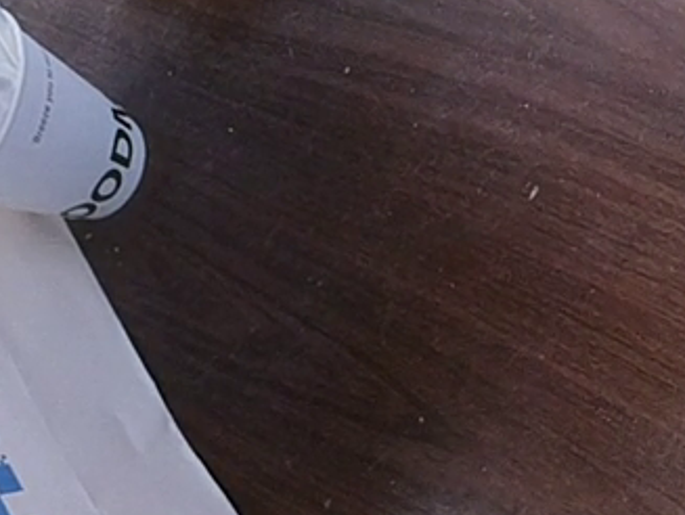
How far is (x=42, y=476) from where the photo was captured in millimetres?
241

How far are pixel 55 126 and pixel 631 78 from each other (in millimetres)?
248

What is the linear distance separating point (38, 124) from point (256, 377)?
0.147 m

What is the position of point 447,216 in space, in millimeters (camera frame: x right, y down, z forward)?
(45, -18, 302)

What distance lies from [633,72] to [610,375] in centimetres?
13.1

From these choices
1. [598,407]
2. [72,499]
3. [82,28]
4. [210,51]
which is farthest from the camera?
[82,28]

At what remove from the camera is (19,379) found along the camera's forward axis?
0.878ft

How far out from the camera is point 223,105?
1.148 ft

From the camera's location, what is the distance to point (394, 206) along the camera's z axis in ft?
1.021

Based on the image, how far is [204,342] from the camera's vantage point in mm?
332

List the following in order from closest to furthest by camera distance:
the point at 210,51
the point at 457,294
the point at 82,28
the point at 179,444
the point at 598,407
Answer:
the point at 598,407 → the point at 457,294 → the point at 179,444 → the point at 210,51 → the point at 82,28

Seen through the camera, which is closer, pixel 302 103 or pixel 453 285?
pixel 453 285

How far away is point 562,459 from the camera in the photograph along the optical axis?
0.270 meters

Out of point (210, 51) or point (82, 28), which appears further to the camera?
point (82, 28)

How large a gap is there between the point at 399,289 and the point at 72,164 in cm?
15.7

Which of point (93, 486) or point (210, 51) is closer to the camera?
point (93, 486)

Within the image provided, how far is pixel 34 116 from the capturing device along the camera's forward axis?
0.883 feet

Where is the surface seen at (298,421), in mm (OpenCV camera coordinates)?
(-20, 73, 310)

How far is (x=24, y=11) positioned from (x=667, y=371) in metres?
0.427

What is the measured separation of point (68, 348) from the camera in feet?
1.002

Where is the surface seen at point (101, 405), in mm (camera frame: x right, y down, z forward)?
(-107, 65, 298)

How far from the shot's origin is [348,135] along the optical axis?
0.324 m

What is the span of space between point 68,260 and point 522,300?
224mm
